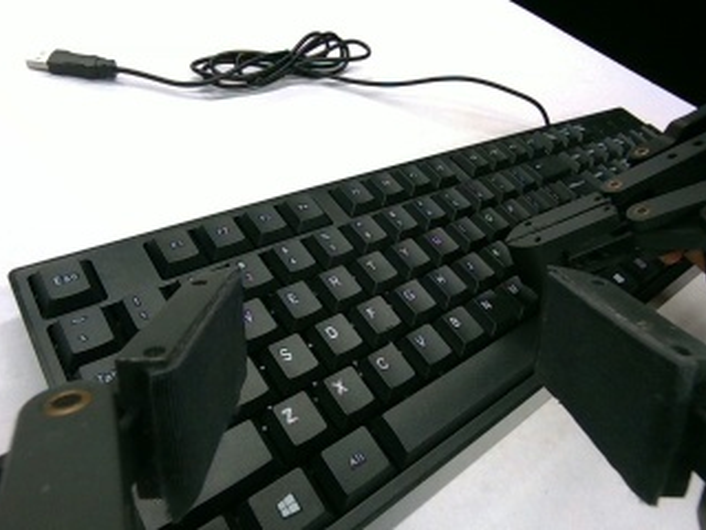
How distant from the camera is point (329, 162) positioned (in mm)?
275

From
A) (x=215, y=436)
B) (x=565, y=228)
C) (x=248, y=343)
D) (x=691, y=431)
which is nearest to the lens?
(x=691, y=431)

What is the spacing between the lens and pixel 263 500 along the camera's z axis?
5.11 inches

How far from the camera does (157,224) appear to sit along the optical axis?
0.21 meters

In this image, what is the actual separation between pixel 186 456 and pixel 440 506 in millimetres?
113

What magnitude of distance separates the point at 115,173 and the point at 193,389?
0.618ft

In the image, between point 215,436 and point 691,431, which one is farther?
point 215,436

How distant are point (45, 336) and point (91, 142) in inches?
5.08

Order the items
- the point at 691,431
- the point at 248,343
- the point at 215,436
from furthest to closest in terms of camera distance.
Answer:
1. the point at 248,343
2. the point at 215,436
3. the point at 691,431

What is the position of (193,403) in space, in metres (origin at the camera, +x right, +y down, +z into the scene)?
(-0.025, 0.022, 0.075)

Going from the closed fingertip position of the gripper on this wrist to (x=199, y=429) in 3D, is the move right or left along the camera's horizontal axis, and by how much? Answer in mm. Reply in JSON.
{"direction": "left", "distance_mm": 35}

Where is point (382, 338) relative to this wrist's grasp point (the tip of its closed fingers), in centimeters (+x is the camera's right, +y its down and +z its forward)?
(0.1, 2.0, 6.3)

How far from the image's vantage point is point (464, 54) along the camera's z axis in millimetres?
437

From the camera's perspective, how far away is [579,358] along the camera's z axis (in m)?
0.09

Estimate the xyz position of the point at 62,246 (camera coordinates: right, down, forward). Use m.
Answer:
(-0.117, -0.008, 0.193)

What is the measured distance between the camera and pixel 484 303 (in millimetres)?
198

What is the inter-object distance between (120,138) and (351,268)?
146 millimetres

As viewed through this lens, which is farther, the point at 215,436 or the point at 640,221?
the point at 640,221

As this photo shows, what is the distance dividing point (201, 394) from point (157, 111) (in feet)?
0.78

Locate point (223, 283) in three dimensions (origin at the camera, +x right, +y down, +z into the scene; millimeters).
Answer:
(-25, 4, 95)

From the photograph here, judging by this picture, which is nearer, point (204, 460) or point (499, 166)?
point (204, 460)

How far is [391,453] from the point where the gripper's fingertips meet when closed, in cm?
6.5

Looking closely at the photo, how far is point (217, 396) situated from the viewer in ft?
0.28

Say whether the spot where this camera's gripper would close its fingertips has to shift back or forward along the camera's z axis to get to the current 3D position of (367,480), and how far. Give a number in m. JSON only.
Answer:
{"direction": "forward", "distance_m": 0.027}

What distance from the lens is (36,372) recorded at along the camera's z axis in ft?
0.52

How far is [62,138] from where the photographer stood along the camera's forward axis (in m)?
0.24

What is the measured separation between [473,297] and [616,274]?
0.273 feet
